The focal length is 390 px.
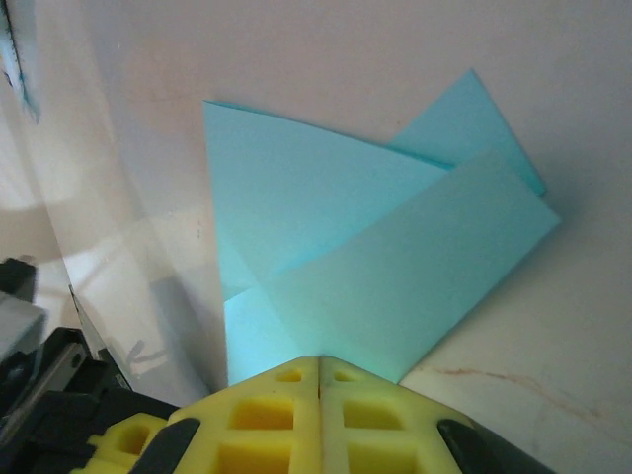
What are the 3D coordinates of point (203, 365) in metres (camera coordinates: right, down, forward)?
(-0.050, 0.059, 0.177)

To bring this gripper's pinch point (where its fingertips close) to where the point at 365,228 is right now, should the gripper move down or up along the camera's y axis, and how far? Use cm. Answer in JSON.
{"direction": "up", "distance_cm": 3.5}

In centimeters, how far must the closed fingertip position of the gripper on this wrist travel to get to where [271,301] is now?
2.3

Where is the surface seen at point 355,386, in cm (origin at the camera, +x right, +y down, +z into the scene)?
(0.8, 2.9, 7.5)

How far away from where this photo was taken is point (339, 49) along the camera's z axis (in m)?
0.064

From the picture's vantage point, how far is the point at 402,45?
0.055m

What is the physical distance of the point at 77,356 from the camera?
16.7 cm

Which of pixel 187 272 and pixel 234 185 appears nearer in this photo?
pixel 234 185

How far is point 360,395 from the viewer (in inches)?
2.82

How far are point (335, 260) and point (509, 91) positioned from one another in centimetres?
4.4

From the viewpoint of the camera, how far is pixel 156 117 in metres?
0.134

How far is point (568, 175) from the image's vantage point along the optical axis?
0.143 feet

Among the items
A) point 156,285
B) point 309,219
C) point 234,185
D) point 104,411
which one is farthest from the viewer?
point 156,285

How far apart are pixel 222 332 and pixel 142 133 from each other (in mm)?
83

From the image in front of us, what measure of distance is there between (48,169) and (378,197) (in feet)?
1.533

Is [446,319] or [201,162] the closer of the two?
[446,319]

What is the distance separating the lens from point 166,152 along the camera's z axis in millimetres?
136

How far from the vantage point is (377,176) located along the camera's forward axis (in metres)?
0.065

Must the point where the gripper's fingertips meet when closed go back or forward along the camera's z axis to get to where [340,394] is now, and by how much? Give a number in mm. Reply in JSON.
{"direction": "back", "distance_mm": 22}

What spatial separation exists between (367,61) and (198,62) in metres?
0.059

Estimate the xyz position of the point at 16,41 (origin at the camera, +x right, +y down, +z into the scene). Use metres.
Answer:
(-0.257, -0.168, 0.332)

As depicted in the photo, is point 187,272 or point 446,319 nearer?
point 446,319

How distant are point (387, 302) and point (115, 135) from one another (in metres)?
0.164

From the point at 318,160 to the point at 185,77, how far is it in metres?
0.058

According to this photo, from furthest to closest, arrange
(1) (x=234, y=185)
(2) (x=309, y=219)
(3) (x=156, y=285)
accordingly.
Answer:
1. (3) (x=156, y=285)
2. (1) (x=234, y=185)
3. (2) (x=309, y=219)

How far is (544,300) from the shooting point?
0.050m

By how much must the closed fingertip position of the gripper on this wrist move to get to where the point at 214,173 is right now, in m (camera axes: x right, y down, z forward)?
(-0.030, -0.052, 0.016)
